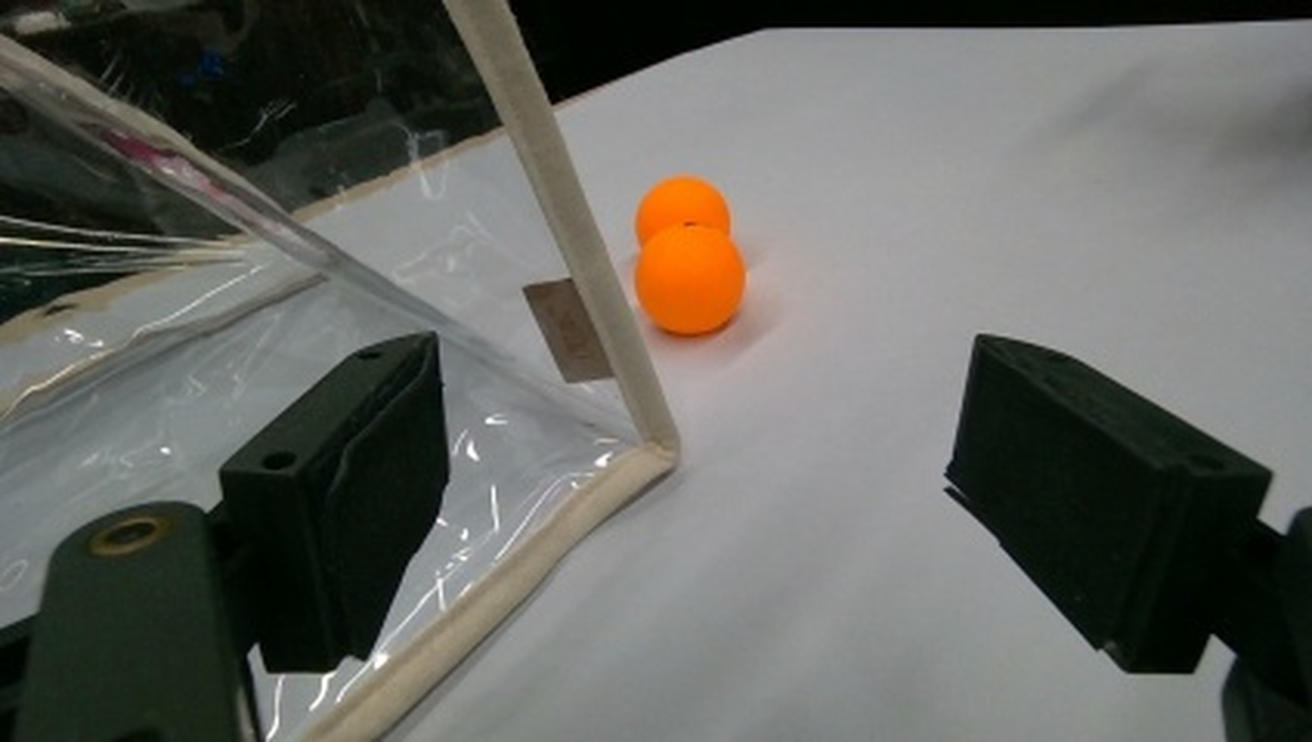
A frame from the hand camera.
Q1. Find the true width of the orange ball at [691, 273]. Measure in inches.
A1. approx. 1.5in

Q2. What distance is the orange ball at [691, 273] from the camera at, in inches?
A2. approx. 9.2in

